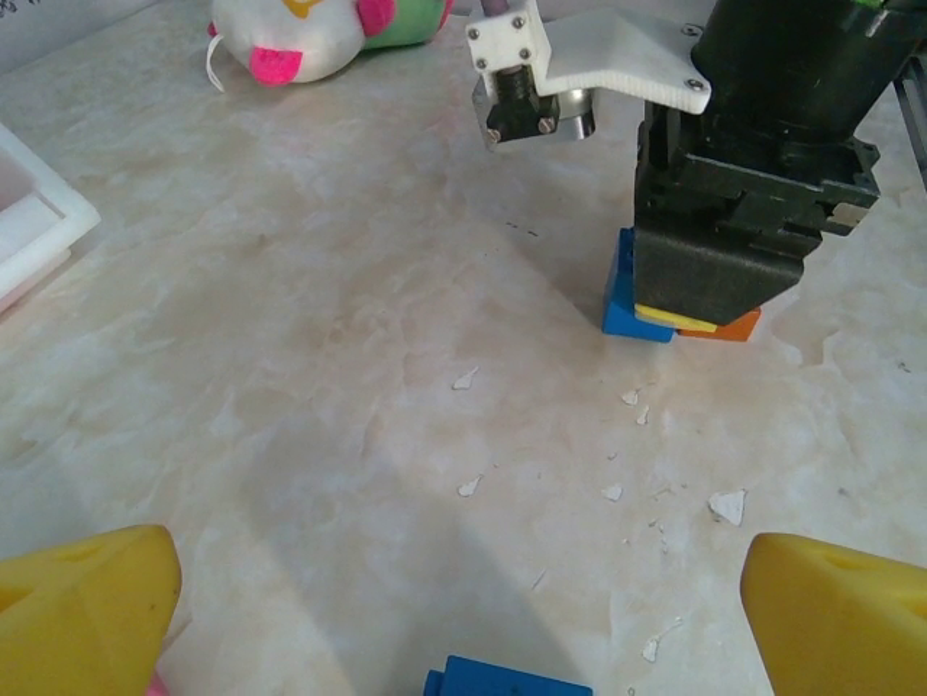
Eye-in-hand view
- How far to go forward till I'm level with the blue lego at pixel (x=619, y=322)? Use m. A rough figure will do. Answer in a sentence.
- In the pointing direction, the distance still to close between the jaws and the blue lego at pixel (x=619, y=322) is 0.17 m.
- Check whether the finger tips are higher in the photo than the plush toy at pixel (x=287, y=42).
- No.
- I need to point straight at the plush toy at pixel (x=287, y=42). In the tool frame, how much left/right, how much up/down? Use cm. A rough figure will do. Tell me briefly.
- The gripper should go 12 cm left and 9 cm up.
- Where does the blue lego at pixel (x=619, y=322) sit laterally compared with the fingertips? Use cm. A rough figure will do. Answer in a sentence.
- The horizontal offset in the image from the tool tip to the blue lego at pixel (x=619, y=322) is 7 cm right.
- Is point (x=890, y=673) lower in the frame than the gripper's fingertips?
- Yes.
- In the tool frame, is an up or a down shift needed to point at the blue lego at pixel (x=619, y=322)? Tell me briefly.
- It's down in the gripper's frame.
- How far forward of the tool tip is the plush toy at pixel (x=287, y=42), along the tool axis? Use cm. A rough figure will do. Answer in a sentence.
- The approach-axis offset between the TCP and the plush toy at pixel (x=287, y=42) is 40 cm.
